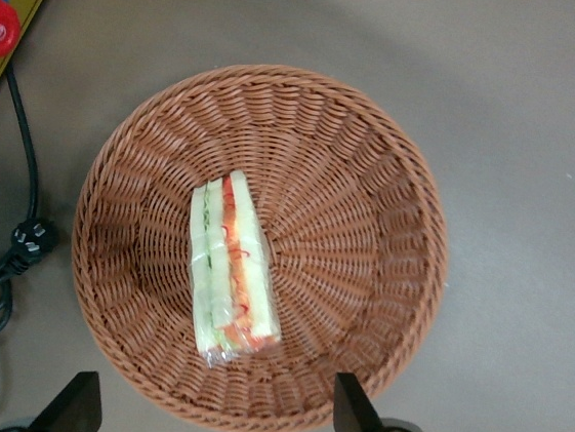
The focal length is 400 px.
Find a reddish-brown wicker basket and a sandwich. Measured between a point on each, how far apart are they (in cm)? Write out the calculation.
Reddish-brown wicker basket: pixel (361, 205), depth ≈ 34.2 cm
Sandwich: pixel (231, 268), depth ≈ 26.9 cm
Gap in the image plane ≈ 12.0 cm
Depth gap = 34.2 − 26.9 = 7.3 cm
Total distance = √(gap in the image plane² + depth gap²) = √(12.0² + 7.3²) = 14.0 cm
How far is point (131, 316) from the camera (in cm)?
34.6
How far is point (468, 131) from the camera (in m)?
0.349
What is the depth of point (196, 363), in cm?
35.8
